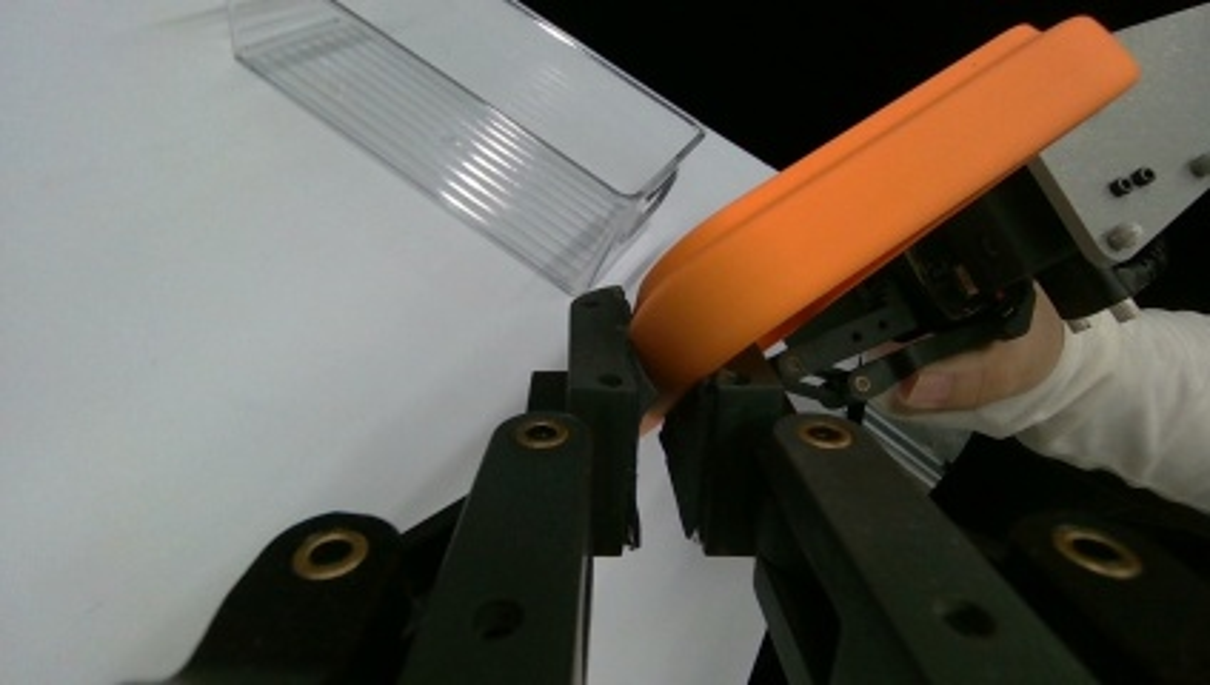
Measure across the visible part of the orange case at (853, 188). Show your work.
Real size ~ 1.8 cm
Endpoints: (825, 146), (897, 253)
Size in the image = sqrt((897 - 825)**2 + (253 - 146)**2) = 129 px
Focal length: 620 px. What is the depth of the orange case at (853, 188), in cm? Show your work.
Depth = focal length * real size / size in the image = 620 * 1.8 / 129 = 8.7 cm
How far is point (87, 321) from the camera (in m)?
0.241
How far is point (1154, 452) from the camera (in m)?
0.292
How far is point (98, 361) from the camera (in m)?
0.233
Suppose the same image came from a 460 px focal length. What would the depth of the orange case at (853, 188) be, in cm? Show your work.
Depth = focal length * real size / size in the image = 460 * 1.8 / 129 = 6.4 cm
